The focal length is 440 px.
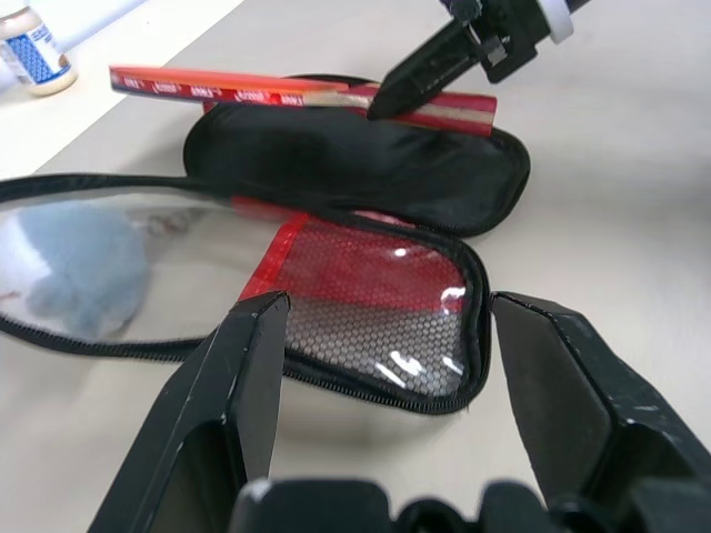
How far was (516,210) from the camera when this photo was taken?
0.273m

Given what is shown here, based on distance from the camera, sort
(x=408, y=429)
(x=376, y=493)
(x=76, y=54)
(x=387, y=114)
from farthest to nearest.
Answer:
(x=76, y=54), (x=387, y=114), (x=408, y=429), (x=376, y=493)

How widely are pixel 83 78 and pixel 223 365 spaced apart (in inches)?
25.74

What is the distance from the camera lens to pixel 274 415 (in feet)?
0.270

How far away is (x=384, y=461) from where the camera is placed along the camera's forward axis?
18.6 centimetres

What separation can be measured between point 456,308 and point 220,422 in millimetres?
163

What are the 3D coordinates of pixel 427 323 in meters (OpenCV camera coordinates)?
(0.034, 0.025, 0.207)

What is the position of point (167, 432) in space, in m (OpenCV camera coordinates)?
(-0.026, 0.023, 0.060)

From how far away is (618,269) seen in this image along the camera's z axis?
234mm

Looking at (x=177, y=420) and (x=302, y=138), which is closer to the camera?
(x=177, y=420)

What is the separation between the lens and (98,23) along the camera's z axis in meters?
0.675

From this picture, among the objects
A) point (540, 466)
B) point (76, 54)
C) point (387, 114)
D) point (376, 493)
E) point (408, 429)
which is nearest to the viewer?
point (376, 493)

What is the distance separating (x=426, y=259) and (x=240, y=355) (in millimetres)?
173

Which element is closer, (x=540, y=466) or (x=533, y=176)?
(x=540, y=466)

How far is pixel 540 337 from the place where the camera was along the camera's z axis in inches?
3.16

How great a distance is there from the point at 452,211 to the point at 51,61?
56.3cm

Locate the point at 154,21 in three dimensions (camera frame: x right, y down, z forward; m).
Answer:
(-0.308, -0.384, 0.660)

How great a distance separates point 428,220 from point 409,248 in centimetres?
3.0

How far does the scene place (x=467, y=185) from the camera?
27.5 centimetres

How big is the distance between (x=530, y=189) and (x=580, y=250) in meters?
0.057

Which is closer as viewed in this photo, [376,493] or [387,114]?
[376,493]

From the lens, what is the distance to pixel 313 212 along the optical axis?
0.851 ft

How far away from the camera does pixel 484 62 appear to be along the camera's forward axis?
0.254 metres
